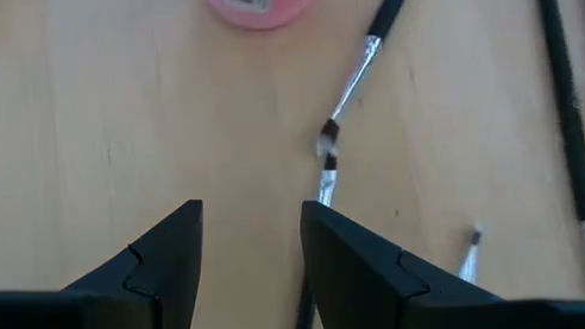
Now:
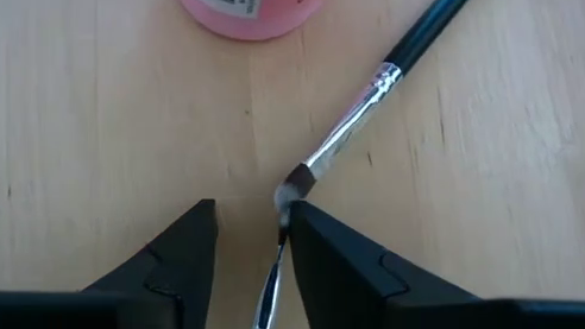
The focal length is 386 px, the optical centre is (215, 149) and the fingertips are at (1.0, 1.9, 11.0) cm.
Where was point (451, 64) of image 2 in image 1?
[413, 28]
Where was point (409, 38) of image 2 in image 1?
[381, 13]
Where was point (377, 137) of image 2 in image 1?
[369, 87]
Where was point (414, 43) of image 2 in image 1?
[385, 16]
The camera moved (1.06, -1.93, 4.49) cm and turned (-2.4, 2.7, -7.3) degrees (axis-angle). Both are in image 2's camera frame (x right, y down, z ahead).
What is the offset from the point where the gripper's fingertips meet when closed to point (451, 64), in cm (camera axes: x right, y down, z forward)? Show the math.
In image 1: (413, 28)
Lens distortion: small
Corrected for the turn = (413, 28) rotated by (2.4, -2.7, 7.3) degrees = (407, 38)
Parallax in x = 407 − 451 = -44 px
Pixels from centre = 407 − 215 = 192 px
Depth = (focal length × move right − pixels from centre × move ahead) / parallax = (386 × 1.06 − 192 × 4.49) / (-44) = (409.16 − 862.08) / (-44) = -452.92 / (-44) = 10.3 cm
Right of the camera = (x − centre x) × depth / focal length = (451 − 215) × 10.3 / 386 = 6.3 cm
Down from the camera = (y − centre y) × depth / focal length = (64 − 149) × 10.3 / 386 = -2.3 cm
Offset = (right, down, depth) − fingertips = (6.3, -2.3, 10.3) − (1.0, 1.9, 11.0) = (5.3, -4.2, -0.7) cm
Between the fingers? no
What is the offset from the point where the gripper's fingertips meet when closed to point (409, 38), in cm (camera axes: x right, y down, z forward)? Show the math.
In image 1: (381, 13)
Lens distortion: small
Corrected for the turn = (381, 13) rotated by (2.4, -2.7, 7.3) degrees = (379, 19)
Parallax in x = 379 − 409 = -30 px
Pixels from centre = 379 − 215 = 164 px
Depth = (focal length × move right − pixels from centre × move ahead) / parallax = (386 × 1.06 − 164 × 4.49) / (-30) = (409.16 − 736.36) / (-30) = -327.2 / (-30) = 10.9 cm
Right of the camera = (x − centre x) × depth / focal length = (409 − 215) × 10.9 / 386 = 5.5 cm
Down from the camera = (y − centre y) × depth / focal length = (38 − 149) × 10.9 / 386 = -3.1 cm
Offset = (right, down, depth) − fingertips = (5.5, -3.1, 10.9) − (1.0, 1.9, 11.0) = (4.5, -5.0, -0.1) cm
Between the fingers? no
